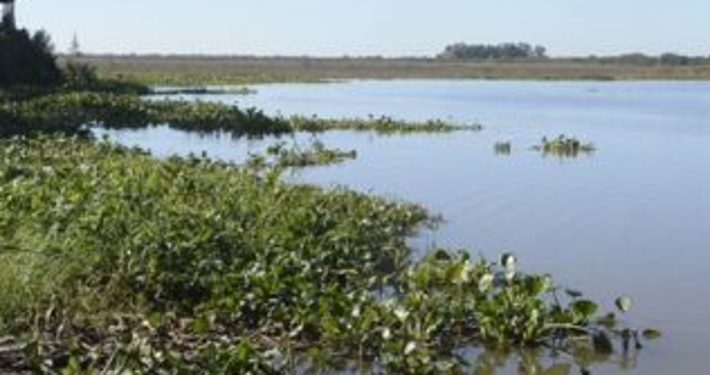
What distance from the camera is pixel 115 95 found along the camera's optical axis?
4417cm

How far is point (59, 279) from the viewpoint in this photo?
32.4 feet

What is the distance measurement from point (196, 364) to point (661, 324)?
17.5 feet

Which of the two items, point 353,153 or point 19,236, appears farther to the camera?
point 353,153

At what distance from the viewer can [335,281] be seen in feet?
37.9

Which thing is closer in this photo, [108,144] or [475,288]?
[475,288]

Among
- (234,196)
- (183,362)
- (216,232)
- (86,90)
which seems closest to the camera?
(183,362)

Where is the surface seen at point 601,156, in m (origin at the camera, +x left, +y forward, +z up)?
(-5.73, 29.67, 0.74)

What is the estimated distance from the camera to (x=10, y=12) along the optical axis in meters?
53.3

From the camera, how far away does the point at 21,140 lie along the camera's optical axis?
2295cm

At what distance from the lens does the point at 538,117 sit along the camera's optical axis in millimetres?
47209

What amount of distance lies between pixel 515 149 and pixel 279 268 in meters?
20.5

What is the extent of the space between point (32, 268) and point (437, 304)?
338cm

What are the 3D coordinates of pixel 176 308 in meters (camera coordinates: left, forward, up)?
(1.47, 10.09, -1.00)

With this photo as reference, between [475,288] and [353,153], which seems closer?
[475,288]

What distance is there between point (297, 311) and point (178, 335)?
1.12 meters

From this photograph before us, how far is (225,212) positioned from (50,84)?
121 ft

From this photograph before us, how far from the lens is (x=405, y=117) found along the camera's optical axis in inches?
1724

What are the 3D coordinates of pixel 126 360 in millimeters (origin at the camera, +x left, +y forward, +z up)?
(1409, 7527, -1071)

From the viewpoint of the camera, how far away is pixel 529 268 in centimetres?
1424

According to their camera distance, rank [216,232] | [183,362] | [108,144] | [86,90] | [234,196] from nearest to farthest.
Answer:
[183,362] < [216,232] < [234,196] < [108,144] < [86,90]

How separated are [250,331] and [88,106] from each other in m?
27.8

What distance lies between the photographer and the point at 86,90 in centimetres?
4498
